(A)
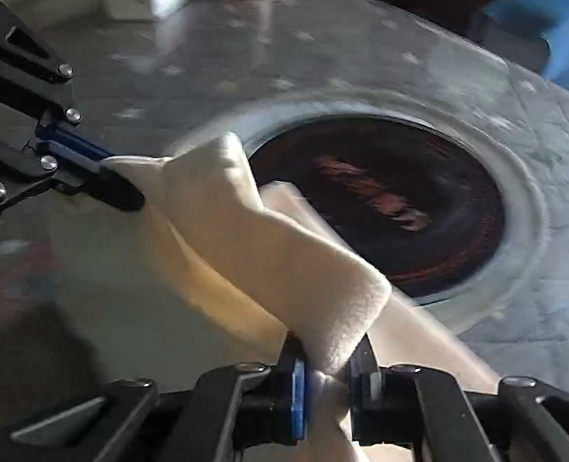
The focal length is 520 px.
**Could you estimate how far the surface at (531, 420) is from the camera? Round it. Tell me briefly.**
I'd estimate 7cm.

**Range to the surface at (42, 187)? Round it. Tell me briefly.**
Looks like 22cm.

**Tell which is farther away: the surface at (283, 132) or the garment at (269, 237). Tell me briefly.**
The surface at (283, 132) is farther.

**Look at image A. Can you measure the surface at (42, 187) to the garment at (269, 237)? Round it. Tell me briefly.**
Straight line: 13cm.

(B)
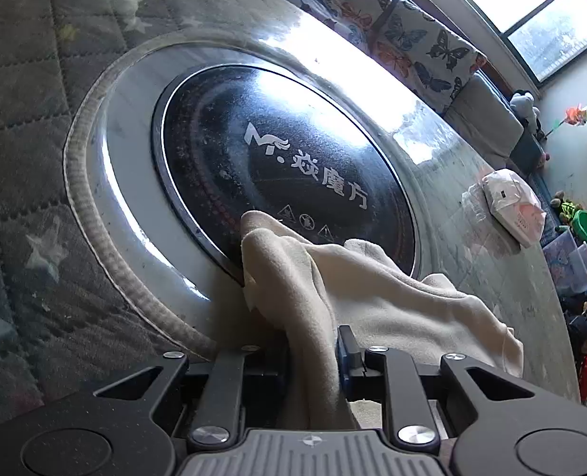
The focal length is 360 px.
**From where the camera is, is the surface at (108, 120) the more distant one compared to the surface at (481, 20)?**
No.

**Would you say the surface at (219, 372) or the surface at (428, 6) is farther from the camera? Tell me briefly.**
The surface at (428, 6) lies farther out.

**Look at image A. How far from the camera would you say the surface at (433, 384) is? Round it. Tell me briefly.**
9cm from the camera.

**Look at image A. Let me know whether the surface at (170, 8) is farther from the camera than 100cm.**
No.

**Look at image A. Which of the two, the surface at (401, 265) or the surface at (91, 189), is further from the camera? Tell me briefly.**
The surface at (401, 265), by depth.

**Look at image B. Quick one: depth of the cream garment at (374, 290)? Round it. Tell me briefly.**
About 20cm.

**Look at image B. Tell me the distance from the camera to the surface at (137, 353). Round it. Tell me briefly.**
13cm, roughly.

